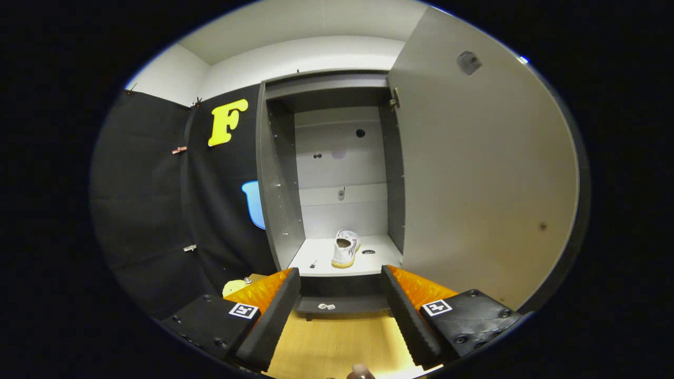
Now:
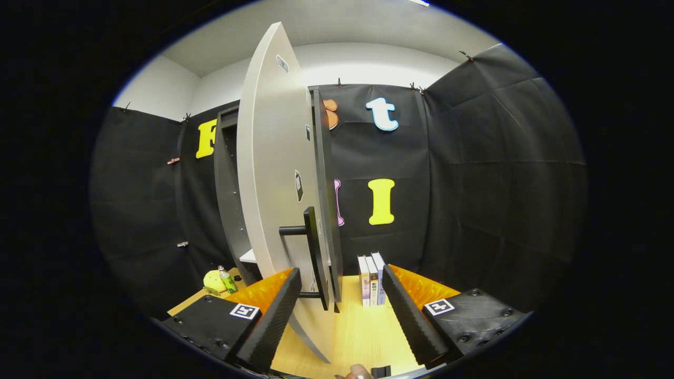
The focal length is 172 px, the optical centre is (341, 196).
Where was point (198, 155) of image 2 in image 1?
[211, 142]
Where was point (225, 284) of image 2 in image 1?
hidden
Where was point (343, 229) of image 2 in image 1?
hidden
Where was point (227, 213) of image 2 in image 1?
[272, 210]
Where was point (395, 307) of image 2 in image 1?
on the gripper
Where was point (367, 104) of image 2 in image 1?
hidden
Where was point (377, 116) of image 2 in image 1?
hidden
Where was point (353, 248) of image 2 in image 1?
hidden
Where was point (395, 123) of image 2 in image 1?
hidden
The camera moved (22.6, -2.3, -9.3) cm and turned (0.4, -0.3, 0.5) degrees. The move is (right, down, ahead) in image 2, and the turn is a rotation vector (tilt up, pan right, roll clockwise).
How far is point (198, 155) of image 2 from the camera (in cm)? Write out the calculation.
Same point in image 1: (211, 142)
Lens distortion: too large to triangulate
Estimated depth: about 86.4 cm
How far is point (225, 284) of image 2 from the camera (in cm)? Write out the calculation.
Same point in image 1: hidden, so can't triangulate
Estimated depth: about 61.0 cm
